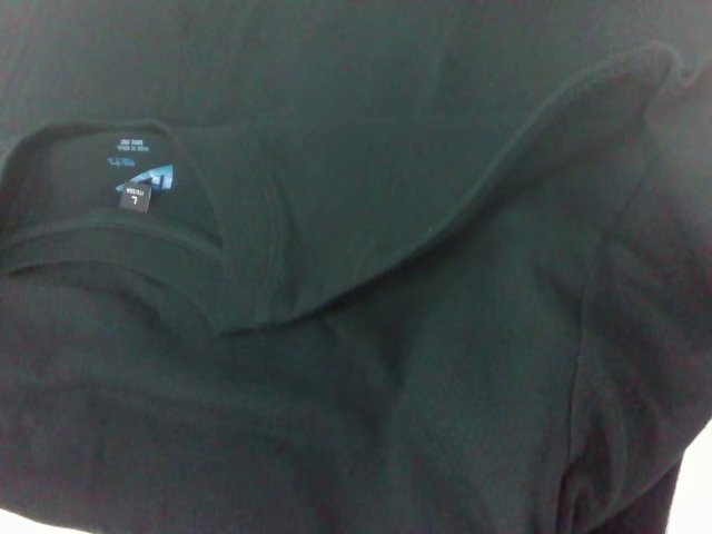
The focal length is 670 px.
Input: Please determine how far apart the spot at x=544, y=377 and the spot at x=533, y=114 are. I need it in centimeters. A rough figure will do.
Output: 10 cm
Input: Give a pixel on the shirt, and its distance along the optical axis in centimeters.
Output: x=446, y=367, 23 cm
Input: Find the distance between the spot at x=66, y=350 and the camera. I need it in centimeters. A rough figure will do.
Output: 31 cm
